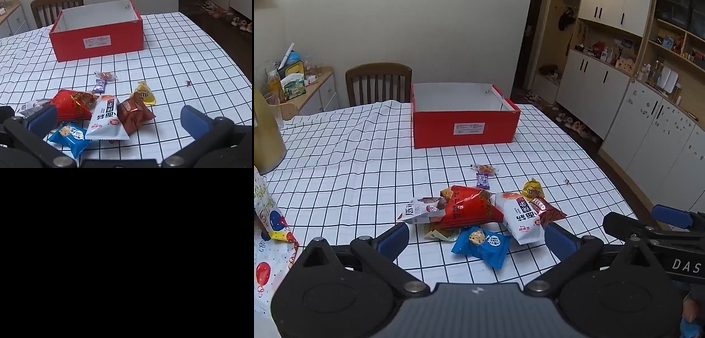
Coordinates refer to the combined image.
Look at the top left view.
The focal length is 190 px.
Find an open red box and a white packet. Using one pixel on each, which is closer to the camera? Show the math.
Open red box: pixel (98, 39), depth ≈ 55.3 cm
White packet: pixel (107, 118), depth ≈ 31.0 cm
Depths: 31.0 < 55.3
Closer: white packet
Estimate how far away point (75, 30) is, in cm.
52.4
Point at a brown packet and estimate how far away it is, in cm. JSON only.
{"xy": [134, 113], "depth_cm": 32.9}
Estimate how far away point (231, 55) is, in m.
1.739
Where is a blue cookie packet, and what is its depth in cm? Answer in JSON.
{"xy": [69, 136], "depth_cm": 31.9}
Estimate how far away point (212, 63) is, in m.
0.502
